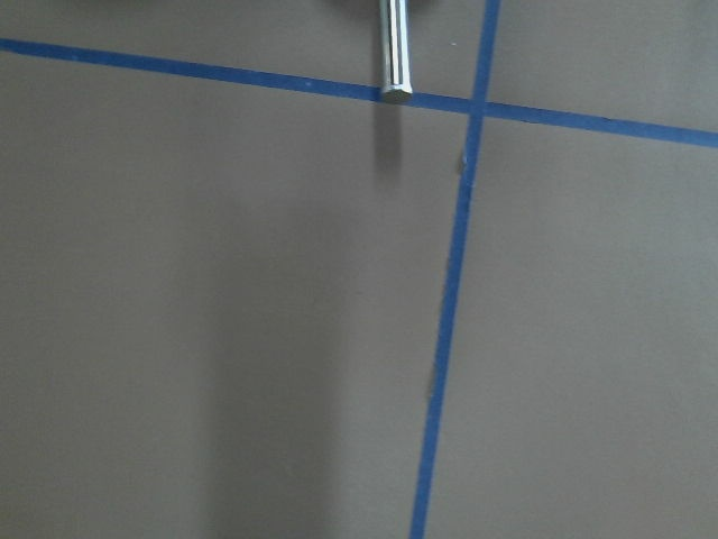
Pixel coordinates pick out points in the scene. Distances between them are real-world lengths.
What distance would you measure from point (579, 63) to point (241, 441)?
0.350 metres

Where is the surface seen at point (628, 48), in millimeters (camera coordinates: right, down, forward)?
(183, -149, 353)

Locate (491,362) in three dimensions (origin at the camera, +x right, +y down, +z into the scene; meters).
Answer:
(0.090, 0.065, 0.356)

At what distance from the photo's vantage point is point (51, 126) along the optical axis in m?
0.371

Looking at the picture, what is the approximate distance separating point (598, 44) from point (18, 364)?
465mm

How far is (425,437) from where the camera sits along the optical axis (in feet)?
1.175

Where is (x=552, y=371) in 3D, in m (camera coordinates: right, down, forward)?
(0.131, 0.071, 0.354)

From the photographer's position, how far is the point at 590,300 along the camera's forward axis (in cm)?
35.3

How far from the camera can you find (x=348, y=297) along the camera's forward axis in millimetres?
361

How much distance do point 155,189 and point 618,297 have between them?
33.0cm

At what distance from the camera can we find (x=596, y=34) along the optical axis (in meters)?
0.354

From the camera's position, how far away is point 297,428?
0.362 meters

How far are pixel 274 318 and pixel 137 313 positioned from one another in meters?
0.098

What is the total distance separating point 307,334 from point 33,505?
23.5 cm

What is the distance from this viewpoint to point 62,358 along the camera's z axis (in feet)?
1.216

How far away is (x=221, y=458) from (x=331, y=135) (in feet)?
0.786

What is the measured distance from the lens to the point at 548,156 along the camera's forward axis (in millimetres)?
355

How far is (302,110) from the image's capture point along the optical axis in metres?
0.363
